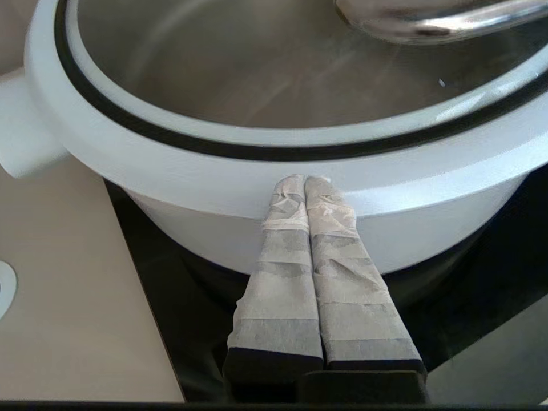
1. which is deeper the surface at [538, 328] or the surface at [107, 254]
The surface at [107, 254], I'd say.
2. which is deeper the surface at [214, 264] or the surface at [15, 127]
The surface at [214, 264], I'd say.
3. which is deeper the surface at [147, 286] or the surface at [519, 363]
The surface at [147, 286], I'd say.
